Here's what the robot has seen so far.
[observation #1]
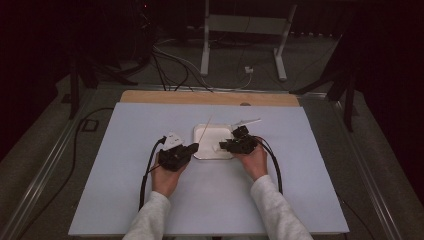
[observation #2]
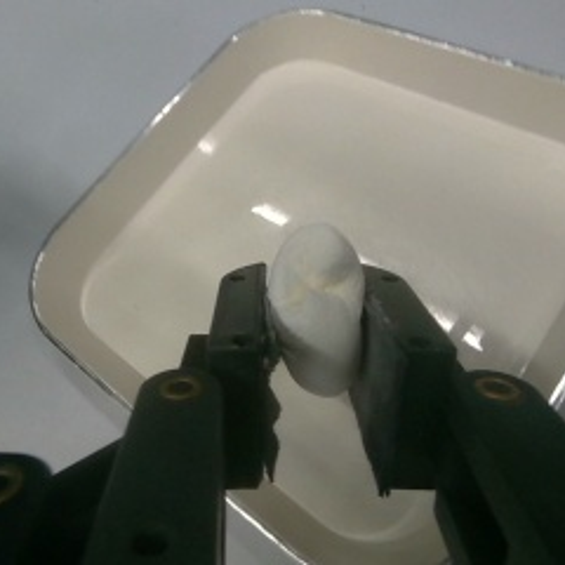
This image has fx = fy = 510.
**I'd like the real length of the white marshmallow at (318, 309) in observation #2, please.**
1.2 in

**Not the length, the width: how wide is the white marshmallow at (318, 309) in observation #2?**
0.6 in

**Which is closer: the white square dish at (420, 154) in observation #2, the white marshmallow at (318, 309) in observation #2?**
the white marshmallow

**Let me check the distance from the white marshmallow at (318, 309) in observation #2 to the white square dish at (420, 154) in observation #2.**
4.2 in

